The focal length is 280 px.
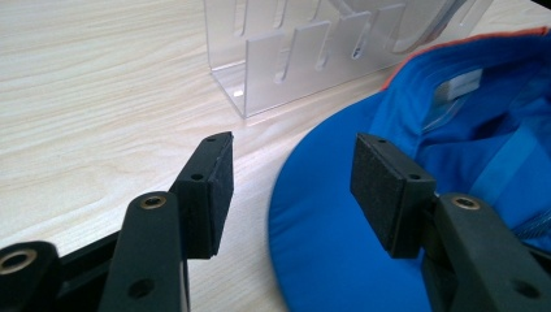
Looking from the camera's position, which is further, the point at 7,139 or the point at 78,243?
the point at 7,139

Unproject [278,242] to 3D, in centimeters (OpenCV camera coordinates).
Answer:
(0.2, 4.9, 16.1)

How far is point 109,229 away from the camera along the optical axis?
6.32 inches

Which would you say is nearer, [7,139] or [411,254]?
[411,254]

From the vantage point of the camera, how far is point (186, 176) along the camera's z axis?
0.253ft

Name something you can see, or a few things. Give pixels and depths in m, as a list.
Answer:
- brim (325,215): 0.174 m

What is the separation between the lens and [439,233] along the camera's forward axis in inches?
2.62

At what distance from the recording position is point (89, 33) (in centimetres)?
26.5

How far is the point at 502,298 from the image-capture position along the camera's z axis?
4.4 cm

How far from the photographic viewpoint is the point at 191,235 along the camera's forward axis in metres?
0.080

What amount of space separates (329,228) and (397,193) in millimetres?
100

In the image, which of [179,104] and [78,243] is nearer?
[78,243]

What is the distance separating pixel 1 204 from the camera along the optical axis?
0.531 ft

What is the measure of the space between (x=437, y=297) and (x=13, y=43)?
347mm

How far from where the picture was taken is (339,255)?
16.0 centimetres

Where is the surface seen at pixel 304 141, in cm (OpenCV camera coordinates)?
(2.1, -1.1, 20.6)

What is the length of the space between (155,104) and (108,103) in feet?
0.114

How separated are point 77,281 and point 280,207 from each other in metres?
0.122
